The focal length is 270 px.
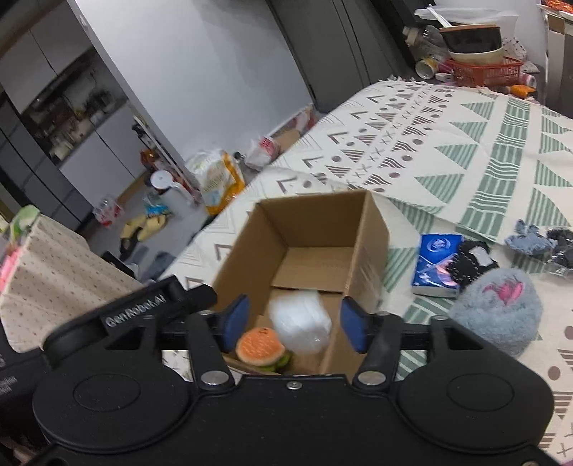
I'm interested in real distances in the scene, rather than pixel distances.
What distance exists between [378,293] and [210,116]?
1312 mm

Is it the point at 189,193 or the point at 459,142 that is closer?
the point at 459,142

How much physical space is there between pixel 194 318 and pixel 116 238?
2144mm

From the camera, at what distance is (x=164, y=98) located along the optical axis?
106.2 centimetres

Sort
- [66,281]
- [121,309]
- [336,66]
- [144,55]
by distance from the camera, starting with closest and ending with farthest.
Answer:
[121,309], [66,281], [144,55], [336,66]

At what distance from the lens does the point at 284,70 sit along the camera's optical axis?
1400 millimetres

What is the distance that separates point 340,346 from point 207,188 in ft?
3.862

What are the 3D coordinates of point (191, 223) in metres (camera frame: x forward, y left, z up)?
(1.400, 0.566, 0.072)

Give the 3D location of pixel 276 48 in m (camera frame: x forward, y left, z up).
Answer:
(1.301, 0.104, 1.114)

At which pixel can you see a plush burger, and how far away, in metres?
(259, 346), 0.270 metres

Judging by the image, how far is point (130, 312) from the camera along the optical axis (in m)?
0.107

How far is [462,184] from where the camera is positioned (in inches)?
12.87

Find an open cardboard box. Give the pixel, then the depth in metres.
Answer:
[372, 229], 0.257 metres

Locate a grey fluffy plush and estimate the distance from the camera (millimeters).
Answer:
(497,312), 163 millimeters

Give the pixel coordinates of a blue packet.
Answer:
(437,263)

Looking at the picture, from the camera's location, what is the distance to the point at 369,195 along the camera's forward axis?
0.867 ft

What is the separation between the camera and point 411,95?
511mm

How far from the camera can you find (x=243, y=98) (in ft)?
4.342

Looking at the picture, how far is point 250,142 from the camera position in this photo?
1.449m

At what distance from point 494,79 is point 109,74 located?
2.976 m

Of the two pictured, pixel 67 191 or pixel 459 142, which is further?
pixel 67 191
